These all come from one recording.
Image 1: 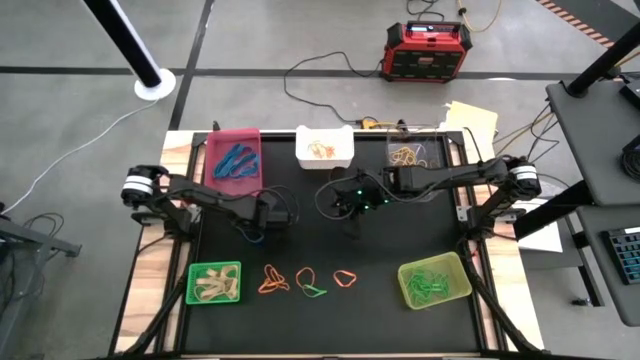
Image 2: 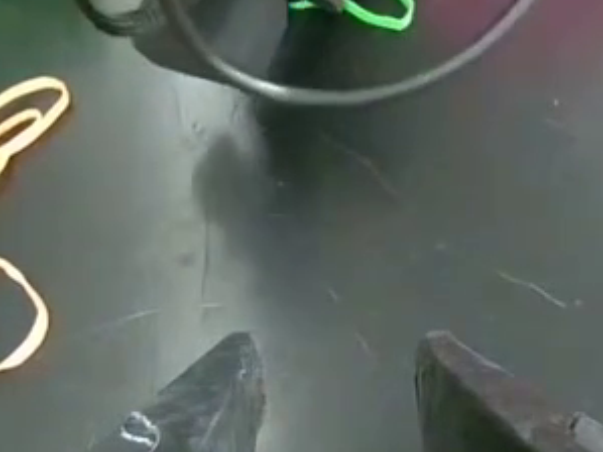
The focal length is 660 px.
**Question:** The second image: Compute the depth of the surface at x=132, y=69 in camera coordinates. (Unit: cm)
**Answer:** 35 cm.

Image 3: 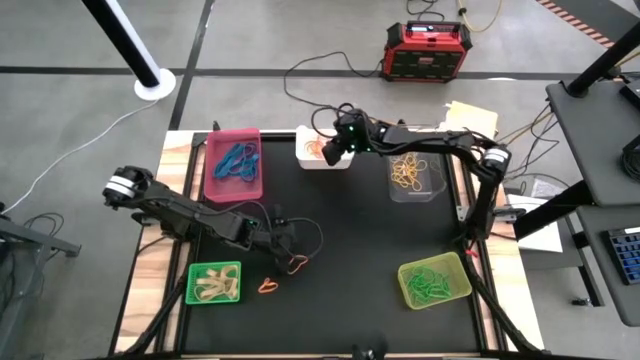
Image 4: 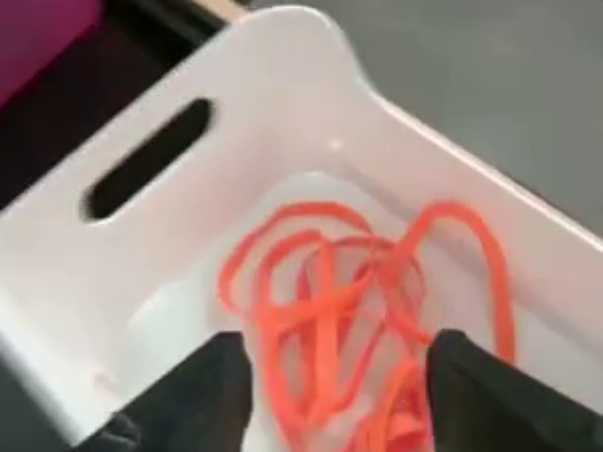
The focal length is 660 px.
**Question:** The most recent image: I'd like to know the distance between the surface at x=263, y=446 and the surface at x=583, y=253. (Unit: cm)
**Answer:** 12 cm.

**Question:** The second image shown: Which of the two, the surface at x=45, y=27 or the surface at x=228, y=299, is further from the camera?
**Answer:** The surface at x=45, y=27.

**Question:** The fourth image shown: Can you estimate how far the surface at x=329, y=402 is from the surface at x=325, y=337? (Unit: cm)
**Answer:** 2 cm.

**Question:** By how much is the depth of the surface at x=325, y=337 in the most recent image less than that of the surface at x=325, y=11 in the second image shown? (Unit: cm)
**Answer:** 12 cm.

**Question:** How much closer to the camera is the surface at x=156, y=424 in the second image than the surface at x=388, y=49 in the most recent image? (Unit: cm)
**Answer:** 137 cm.

